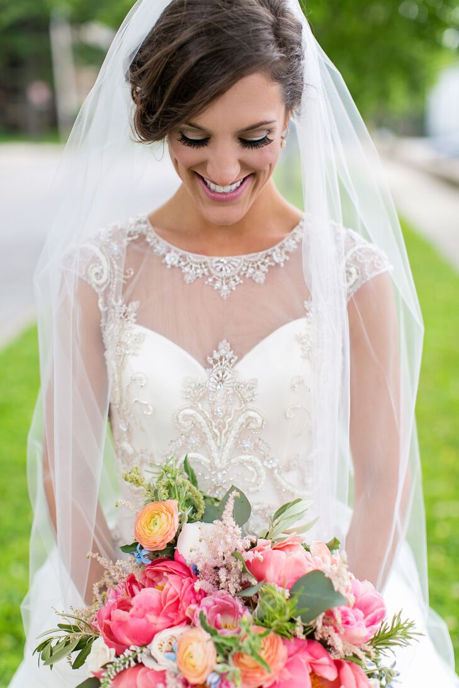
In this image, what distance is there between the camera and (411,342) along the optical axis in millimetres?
2334

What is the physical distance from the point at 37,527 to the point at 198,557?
3.55ft

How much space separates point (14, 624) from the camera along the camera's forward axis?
3.66 metres

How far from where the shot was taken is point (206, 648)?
1.25m

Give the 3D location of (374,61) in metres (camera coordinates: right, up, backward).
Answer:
(1.96, 3.82, -9.55)

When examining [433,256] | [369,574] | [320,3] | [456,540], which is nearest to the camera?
[369,574]

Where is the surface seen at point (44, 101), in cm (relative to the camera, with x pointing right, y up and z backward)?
(-1094, 1433, -4175)

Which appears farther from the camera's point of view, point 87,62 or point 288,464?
point 87,62

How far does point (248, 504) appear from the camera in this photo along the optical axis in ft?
5.42

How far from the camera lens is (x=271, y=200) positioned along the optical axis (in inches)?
90.3

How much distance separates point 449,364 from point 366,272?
5.61 metres

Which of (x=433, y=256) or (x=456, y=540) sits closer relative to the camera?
(x=456, y=540)

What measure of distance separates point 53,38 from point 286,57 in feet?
137

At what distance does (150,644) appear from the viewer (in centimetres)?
136

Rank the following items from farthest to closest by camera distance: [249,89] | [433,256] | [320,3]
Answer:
1. [433,256]
2. [320,3]
3. [249,89]

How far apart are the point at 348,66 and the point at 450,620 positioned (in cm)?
726

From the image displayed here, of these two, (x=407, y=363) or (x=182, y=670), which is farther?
(x=407, y=363)

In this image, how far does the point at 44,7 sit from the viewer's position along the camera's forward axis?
35.1 metres

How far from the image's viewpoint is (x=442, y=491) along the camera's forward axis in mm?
4914

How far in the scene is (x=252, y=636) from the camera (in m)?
1.25

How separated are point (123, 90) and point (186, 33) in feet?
1.40

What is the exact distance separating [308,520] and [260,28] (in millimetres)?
1375

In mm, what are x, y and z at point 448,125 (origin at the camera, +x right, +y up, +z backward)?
(17392, 17342, -56062)
